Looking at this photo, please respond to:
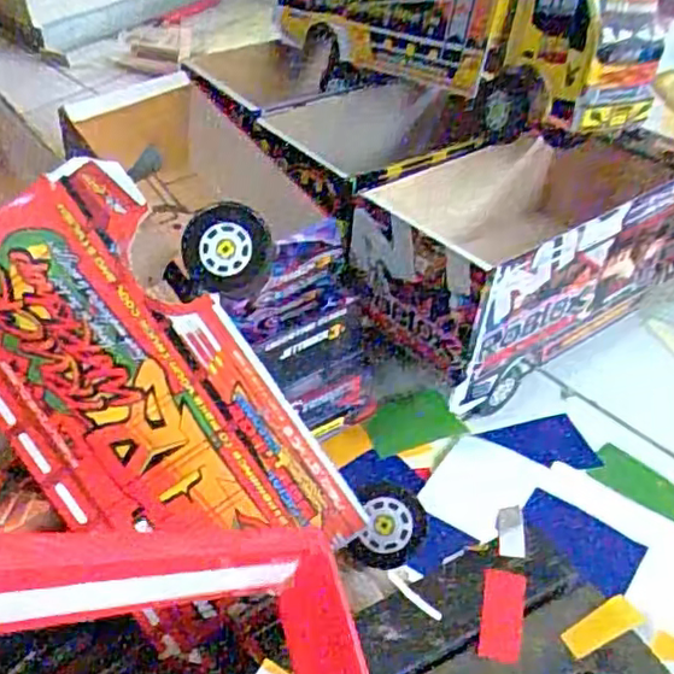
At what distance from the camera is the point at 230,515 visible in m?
0.391

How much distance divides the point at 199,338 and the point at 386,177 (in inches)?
10.10

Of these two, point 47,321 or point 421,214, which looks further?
point 421,214

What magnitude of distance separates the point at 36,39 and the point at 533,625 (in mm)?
1318

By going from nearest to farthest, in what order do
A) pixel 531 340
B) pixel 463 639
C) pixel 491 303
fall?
pixel 463 639
pixel 491 303
pixel 531 340

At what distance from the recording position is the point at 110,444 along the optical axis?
0.395 metres

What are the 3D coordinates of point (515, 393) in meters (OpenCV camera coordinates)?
(0.154, 0.051, 0.670)

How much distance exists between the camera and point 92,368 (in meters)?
0.393

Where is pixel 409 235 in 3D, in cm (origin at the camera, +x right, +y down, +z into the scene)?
(4.9, -6.9, 54.0)

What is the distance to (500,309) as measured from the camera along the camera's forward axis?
526 millimetres

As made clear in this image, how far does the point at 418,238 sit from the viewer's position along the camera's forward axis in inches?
21.04

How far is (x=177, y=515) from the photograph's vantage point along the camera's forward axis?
393mm

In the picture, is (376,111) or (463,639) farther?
(376,111)

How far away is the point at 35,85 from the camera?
1.132 m

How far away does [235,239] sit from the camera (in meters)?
0.420

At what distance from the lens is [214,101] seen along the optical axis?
0.678 m

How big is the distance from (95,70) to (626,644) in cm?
114.0

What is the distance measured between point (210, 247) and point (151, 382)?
0.084m

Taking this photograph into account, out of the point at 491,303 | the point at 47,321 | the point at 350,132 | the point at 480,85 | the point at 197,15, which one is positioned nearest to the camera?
the point at 47,321

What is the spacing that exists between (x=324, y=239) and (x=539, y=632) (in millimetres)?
332

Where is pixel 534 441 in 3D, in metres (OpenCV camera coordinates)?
(0.163, 0.089, 0.640)

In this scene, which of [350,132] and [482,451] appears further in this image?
[350,132]

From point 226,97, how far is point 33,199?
32.1 centimetres
